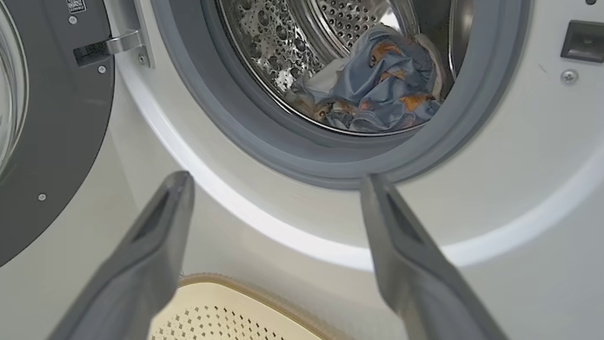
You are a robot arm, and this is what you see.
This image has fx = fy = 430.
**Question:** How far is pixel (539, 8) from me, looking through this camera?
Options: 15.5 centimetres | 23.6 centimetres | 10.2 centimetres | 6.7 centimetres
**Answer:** 23.6 centimetres

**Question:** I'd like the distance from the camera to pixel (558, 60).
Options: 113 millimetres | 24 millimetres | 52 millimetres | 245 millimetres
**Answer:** 245 millimetres

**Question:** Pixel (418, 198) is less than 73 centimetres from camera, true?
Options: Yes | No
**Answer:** Yes

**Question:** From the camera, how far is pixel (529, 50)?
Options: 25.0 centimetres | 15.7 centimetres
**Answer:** 25.0 centimetres

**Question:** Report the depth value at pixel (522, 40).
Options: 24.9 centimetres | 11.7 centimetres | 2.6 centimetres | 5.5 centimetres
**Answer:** 24.9 centimetres

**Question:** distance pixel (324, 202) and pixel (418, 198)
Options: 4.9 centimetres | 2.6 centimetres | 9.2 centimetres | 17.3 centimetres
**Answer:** 9.2 centimetres

